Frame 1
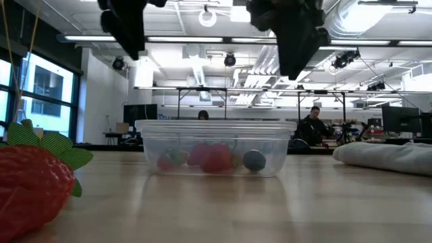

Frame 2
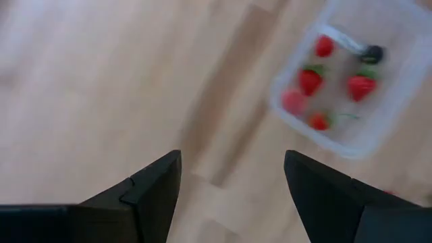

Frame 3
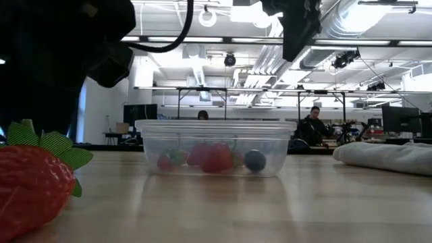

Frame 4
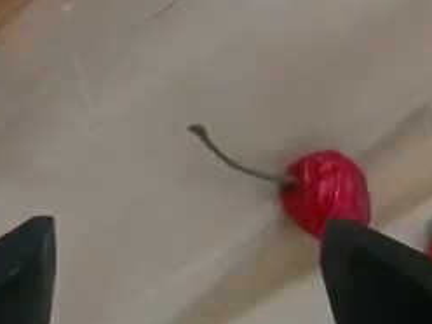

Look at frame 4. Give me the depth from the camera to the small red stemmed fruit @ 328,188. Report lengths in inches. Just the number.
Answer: 5.5
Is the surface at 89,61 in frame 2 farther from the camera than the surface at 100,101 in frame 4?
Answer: yes
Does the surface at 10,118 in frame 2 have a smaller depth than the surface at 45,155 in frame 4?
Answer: no
